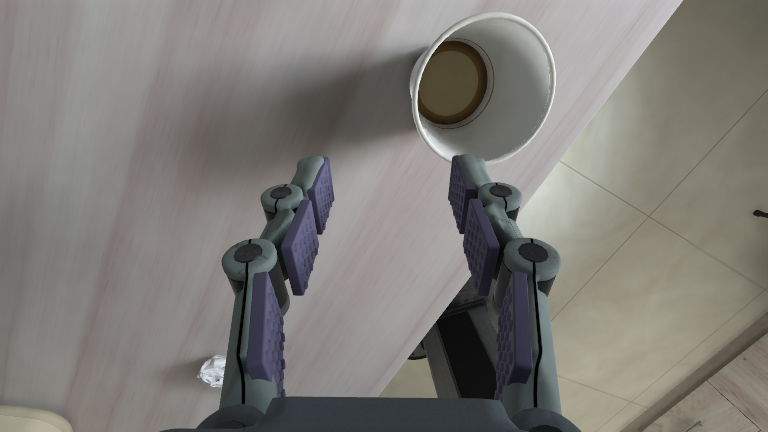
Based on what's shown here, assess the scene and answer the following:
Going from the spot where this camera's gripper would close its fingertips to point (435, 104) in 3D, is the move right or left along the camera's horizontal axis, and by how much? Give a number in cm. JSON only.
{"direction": "right", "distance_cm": 3.4}

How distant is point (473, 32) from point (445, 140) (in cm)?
6.2

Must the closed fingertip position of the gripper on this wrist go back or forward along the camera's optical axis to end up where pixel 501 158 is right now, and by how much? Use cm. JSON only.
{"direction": "forward", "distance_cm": 4.9}

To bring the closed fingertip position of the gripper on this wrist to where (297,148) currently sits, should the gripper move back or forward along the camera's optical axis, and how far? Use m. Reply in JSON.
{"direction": "forward", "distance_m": 0.108}

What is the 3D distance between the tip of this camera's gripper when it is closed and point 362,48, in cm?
13.4

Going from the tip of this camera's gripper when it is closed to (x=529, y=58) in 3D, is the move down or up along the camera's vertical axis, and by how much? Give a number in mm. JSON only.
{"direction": "up", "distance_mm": 78}

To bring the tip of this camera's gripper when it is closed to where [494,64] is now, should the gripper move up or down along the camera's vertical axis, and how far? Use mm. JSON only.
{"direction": "up", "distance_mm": 90}

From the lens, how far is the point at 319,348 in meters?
0.338

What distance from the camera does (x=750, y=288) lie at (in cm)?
146.2

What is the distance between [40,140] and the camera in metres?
0.228

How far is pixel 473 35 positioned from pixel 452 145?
0.065 meters

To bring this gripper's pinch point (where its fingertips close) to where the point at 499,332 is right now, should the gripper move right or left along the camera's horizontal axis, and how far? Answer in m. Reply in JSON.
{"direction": "right", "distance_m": 0.029}

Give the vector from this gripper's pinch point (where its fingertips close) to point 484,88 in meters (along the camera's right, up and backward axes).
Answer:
(0.068, 0.082, -0.098)

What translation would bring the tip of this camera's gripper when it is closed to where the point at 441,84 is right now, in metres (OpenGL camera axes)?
(0.037, 0.083, -0.094)

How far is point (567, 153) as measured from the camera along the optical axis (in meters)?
1.091

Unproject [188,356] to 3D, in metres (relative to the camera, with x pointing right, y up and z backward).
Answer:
(-0.188, -0.135, -0.325)

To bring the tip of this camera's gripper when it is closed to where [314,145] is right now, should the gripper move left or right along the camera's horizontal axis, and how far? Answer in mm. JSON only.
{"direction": "left", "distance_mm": 54}

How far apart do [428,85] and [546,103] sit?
0.271 feet

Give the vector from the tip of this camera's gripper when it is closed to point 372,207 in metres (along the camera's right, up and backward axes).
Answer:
(-0.012, 0.000, -0.136)

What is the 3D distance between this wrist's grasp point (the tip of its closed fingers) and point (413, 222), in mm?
148
